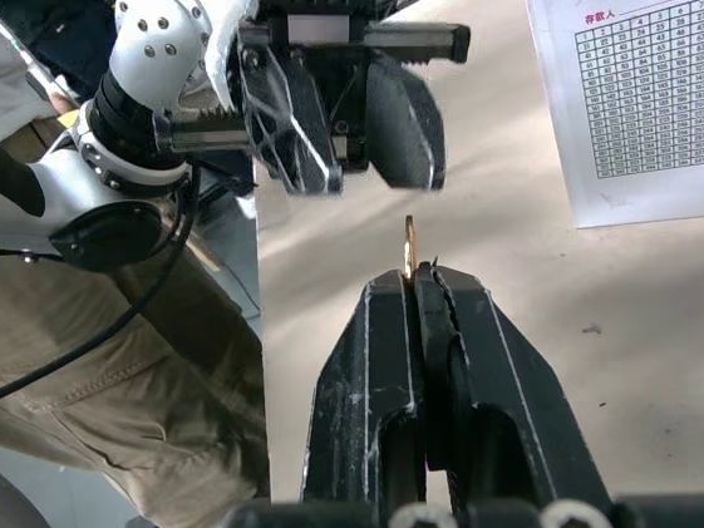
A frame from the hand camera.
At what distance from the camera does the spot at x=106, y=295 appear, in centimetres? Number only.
79.1
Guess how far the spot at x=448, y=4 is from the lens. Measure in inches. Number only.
22.3
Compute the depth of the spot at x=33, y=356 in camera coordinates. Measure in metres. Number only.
0.723
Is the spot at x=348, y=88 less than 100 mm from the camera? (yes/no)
No.
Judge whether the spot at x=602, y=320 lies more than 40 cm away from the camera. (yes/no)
No.
